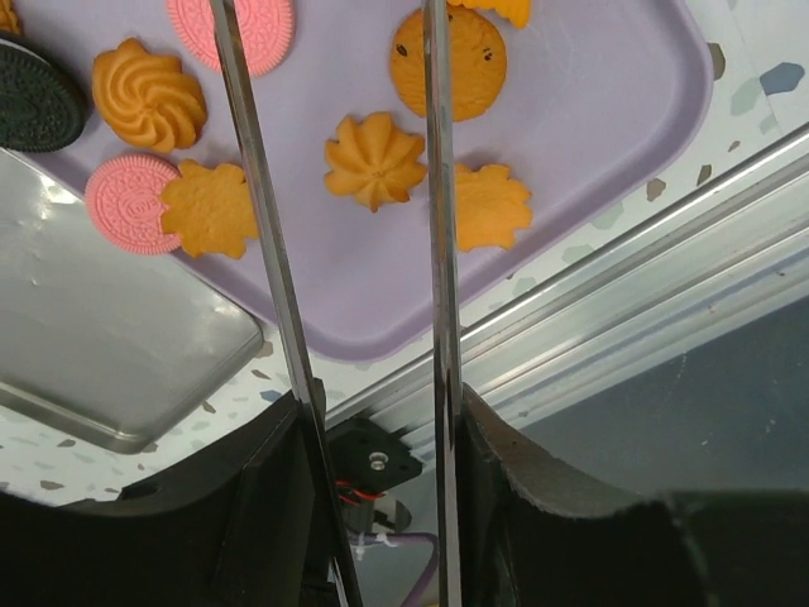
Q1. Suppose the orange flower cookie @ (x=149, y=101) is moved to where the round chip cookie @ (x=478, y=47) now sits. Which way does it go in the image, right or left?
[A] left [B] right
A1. [B]

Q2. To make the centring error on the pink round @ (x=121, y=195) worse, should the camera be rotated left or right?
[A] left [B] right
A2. [B]

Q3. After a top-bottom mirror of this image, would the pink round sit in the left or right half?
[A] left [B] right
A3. [A]

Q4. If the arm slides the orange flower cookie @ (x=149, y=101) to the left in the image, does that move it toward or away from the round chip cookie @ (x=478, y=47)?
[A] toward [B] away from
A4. [B]

